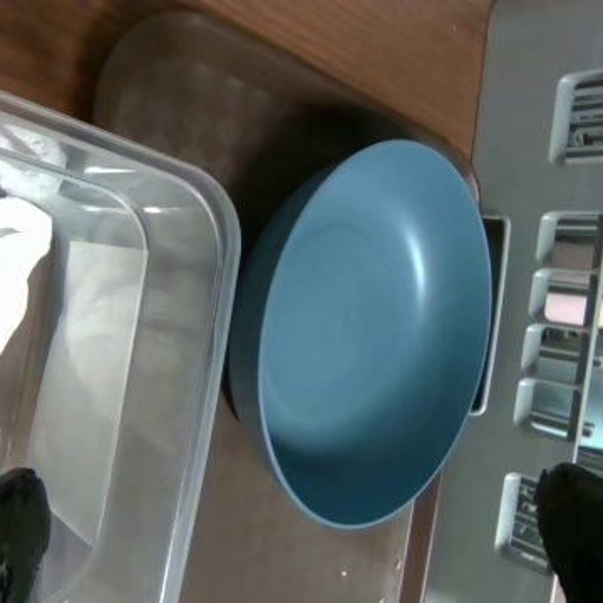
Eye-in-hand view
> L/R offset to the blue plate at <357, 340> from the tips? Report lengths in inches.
Right: 1.7 in
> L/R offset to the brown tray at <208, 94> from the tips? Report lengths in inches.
Left: 1.4 in
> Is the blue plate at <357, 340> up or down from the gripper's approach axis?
Down
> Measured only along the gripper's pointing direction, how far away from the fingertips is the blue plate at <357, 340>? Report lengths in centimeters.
About 22.2 cm
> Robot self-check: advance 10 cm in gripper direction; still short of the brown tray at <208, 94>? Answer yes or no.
Yes
